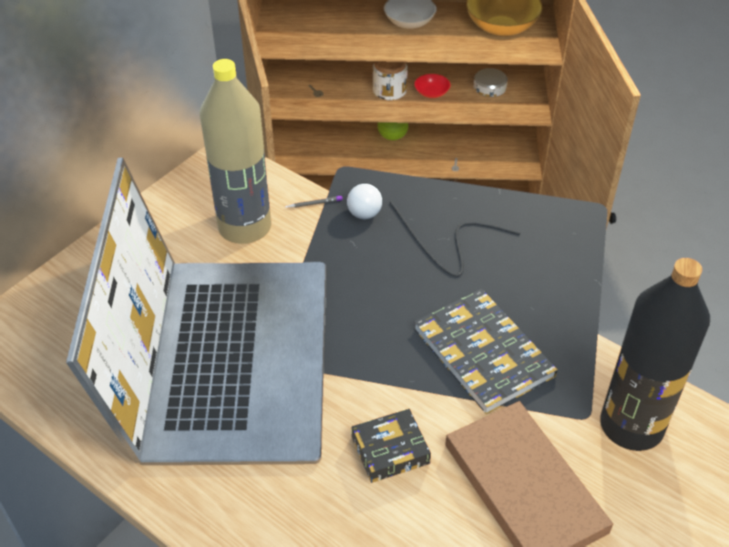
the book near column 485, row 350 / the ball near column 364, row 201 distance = 1 ft
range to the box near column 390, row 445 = 4 ft
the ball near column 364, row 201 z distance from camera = 5 ft
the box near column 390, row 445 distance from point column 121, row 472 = 1 ft
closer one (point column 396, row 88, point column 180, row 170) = point column 180, row 170
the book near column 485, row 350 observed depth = 5 ft
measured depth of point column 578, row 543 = 4 ft
